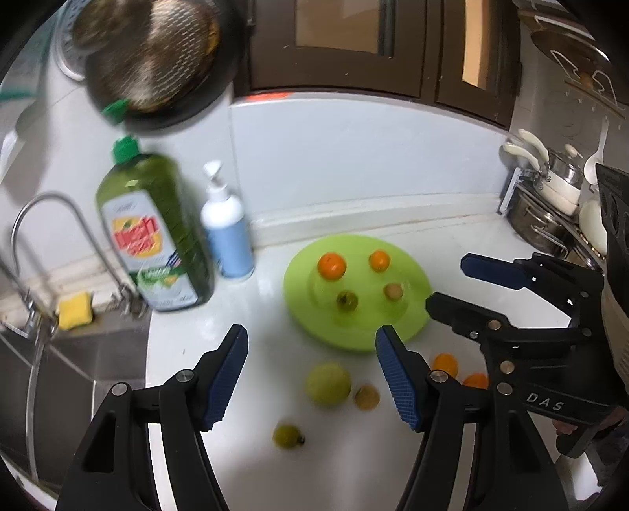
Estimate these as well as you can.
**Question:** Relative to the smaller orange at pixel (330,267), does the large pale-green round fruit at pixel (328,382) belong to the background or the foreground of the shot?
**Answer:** the foreground

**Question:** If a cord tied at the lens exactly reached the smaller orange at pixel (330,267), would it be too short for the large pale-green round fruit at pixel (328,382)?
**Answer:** no

